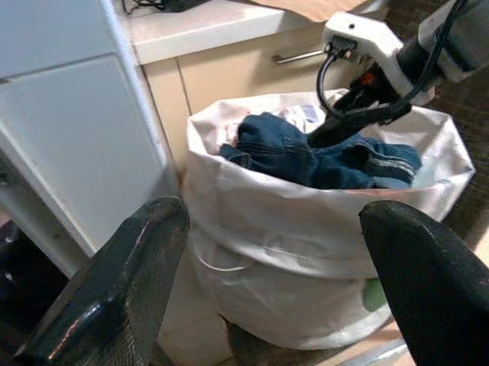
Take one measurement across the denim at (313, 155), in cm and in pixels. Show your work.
Actual span ≈ 22.6 cm
Endpoints: (237, 138), (412, 178)
Apparent span = sqrt((412 - 237)^2 + (178 - 138)^2) = 180 px
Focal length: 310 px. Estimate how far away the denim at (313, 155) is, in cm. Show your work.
Depth = focal length * actual span / apparent span = 310 * 22.6 / 180 = 38.9 cm
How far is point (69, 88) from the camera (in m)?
0.30
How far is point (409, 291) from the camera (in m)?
0.08
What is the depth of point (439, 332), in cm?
6.6
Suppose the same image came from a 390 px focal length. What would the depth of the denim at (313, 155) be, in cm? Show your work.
Depth = focal length * actual span / apparent span = 390 * 22.6 / 180 = 49.0 cm
